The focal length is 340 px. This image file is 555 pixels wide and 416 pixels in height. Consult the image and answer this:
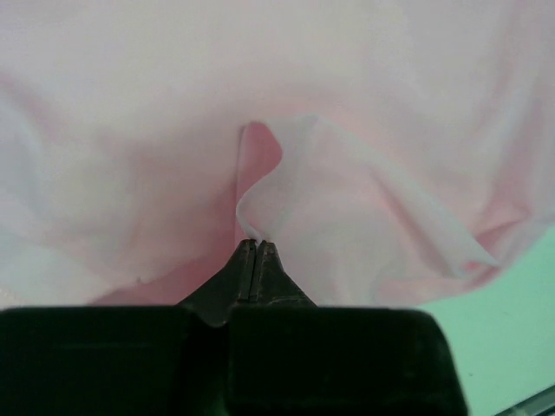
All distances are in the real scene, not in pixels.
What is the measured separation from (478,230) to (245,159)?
17.8cm

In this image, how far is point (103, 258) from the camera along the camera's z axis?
0.639 feet

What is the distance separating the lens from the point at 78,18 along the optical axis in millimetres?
158

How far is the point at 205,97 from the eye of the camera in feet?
0.584

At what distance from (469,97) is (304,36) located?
0.371 feet

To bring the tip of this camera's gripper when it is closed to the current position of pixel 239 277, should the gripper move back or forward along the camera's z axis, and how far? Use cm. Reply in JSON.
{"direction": "back", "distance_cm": 4.9}

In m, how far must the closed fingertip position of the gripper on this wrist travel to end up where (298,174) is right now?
0.066

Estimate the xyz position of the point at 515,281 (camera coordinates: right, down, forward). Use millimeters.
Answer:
(199, 57, 274)

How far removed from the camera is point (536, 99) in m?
0.222

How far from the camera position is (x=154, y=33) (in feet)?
0.541

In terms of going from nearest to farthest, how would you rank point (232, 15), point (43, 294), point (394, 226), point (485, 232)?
point (232, 15)
point (43, 294)
point (394, 226)
point (485, 232)

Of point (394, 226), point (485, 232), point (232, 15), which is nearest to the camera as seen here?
point (232, 15)

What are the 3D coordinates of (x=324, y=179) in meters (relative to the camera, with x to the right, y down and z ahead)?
(0.032, -0.019, 0.204)

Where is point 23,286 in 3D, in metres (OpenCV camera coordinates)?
(-0.140, 0.043, 0.191)

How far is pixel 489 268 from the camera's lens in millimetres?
255

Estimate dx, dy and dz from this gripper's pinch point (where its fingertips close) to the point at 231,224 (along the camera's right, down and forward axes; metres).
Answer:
(-0.018, -0.009, 0.056)

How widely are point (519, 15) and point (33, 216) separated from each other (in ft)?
0.986

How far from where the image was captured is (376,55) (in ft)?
0.626

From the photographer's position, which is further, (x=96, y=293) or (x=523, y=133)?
(x=523, y=133)

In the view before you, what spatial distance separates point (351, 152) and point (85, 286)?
0.575 feet

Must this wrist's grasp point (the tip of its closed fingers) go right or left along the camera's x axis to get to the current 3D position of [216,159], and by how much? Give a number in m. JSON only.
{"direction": "left", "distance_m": 0.025}

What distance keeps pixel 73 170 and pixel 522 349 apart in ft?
1.258

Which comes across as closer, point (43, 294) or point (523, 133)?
point (43, 294)

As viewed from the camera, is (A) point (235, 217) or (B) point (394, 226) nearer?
(A) point (235, 217)

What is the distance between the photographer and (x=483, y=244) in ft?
0.810

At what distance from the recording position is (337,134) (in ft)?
0.637

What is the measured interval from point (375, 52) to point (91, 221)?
18.5 cm
